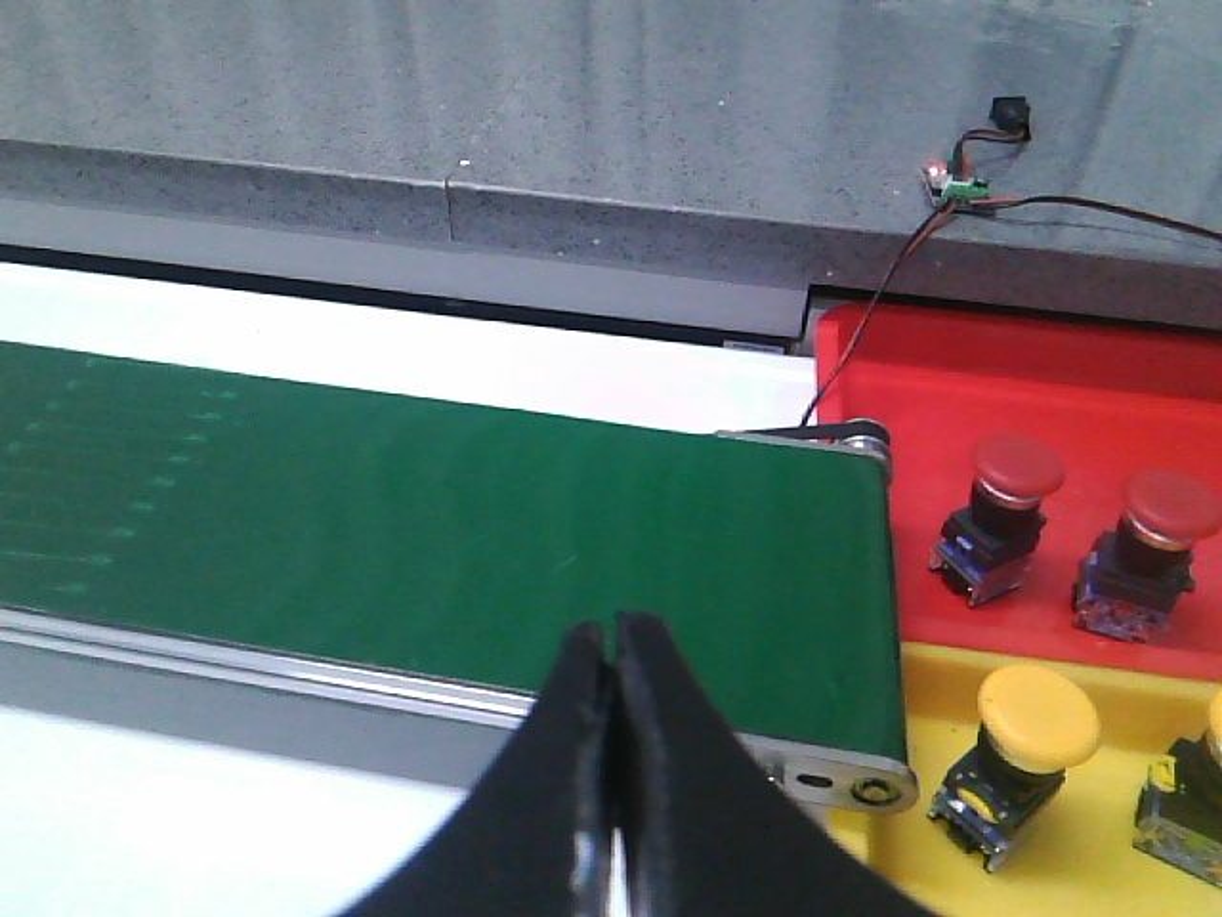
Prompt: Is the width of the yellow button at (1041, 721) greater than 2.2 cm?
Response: Yes

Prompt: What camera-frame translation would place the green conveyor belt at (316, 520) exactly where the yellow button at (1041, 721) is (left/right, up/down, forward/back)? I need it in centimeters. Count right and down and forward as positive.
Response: [+26.1, +6.0, -6.9]

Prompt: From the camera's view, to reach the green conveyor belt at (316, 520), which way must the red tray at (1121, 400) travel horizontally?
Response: left

